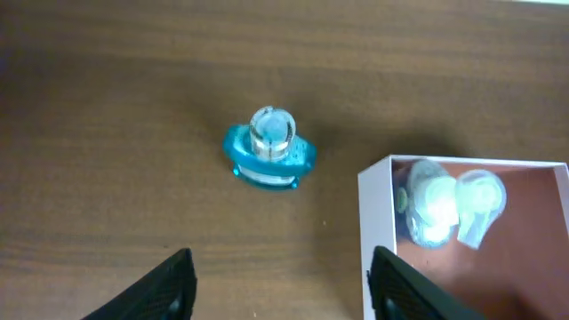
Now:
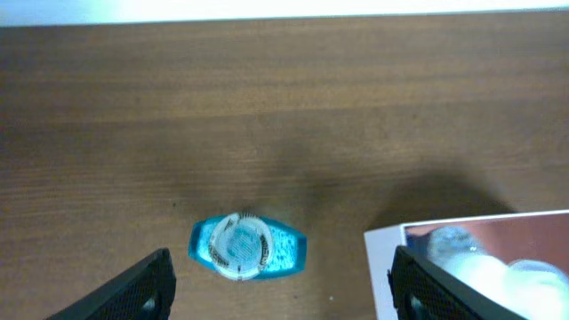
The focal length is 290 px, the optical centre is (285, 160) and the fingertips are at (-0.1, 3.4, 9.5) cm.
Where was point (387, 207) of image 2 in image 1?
[379, 156]
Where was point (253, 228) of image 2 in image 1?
[282, 117]
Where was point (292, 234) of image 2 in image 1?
[305, 141]
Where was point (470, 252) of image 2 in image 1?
[438, 177]
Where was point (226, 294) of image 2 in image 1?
[237, 209]
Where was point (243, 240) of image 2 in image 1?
[274, 124]
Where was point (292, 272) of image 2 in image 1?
[302, 170]
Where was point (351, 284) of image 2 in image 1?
[342, 214]
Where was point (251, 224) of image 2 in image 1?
[280, 115]
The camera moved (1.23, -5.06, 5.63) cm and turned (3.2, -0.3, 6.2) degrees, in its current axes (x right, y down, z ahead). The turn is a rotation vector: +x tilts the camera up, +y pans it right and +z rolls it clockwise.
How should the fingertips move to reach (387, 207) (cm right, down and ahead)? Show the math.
Same point in image 1: (379, 156)
Lens distortion: small
Without the rotation = (379, 156) rotated by (-3.2, 0.3, -6.2) degrees = (381, 162)
Disparity in y = 162 - 207 = -45 px
Pixels from centre = 162 - 160 = 2 px
Depth = (focal length * move down - pixels from centre * move ahead) / disparity = (290 * (-5.06) - 2 * 5.63) / (-45) = (-1467.4 - 11.26) / (-45) = -1478.66 / (-45) = 32.9 cm
Right of the camera = (x - centre x) * depth / focal length = (387 - 285) * 32.9 / 290 = 11.6 cm
Down from the camera = (y - centre y) * depth / focal length = (207 - 160) * 32.9 / 290 = 5.3 cm
From the fingertips = (right, down, depth) - fingertips = (11.6, 5.3, 32.9) - (-0.1, 3.4, 9.5) = (11.7, 1.9, 23.4) cm
Between the fingers? no
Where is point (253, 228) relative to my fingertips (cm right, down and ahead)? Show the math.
Same point in image 1: (282, 117)
Lens distortion: small
Without the rotation = (282, 117) rotated by (-3.2, 0.3, -6.2) degrees = (280, 134)
Disparity in y = 134 - 228 = -94 px
Pixels from centre = 134 - 160 = -26 px
Depth = (focal length * move down - pixels from centre * move ahead) / disparity = (290 * (-5.06) - (-26) * 5.63) / (-94) = (-1467.4 - (-146.38)) / (-94) = -1321.02 / (-94) = 14.1 cm
Right of the camera = (x - centre x) * depth / focal length = (253 - 285) * 14.1 / 290 = -1.6 cm
Down from the camera = (y - centre y) * depth / focal length = (228 - 160) * 14.1 / 290 = 3.3 cm
From the fingertips = (right, down, depth) - fingertips = (-1.6, 3.3, 14.1) - (-0.1, 3.4, 9.5) = (-1.5, -0.1, 4.6) cm
Between the fingers? no
